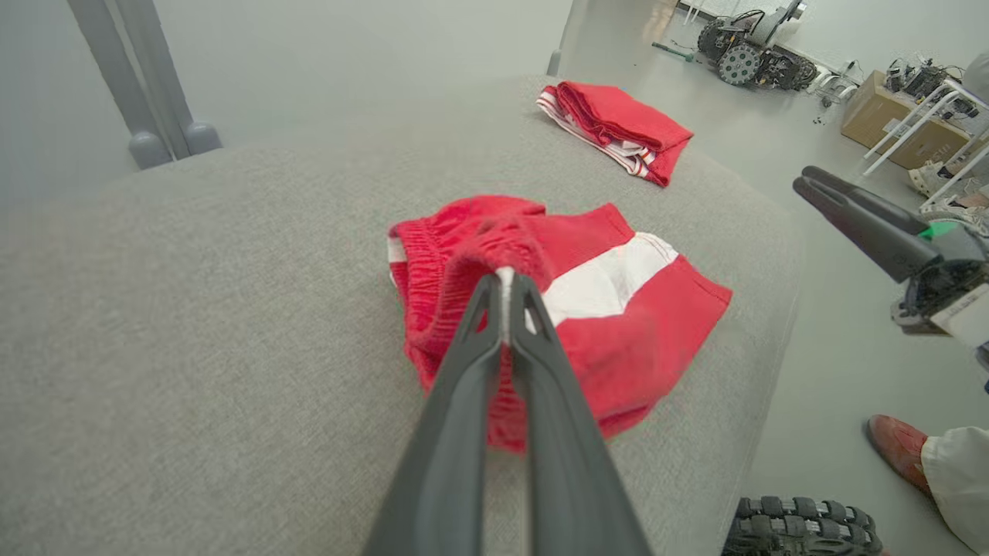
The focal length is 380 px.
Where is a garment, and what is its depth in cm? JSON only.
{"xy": [620, 126], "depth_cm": 45.2}
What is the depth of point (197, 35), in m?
0.480
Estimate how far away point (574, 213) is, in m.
0.360
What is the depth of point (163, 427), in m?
0.176
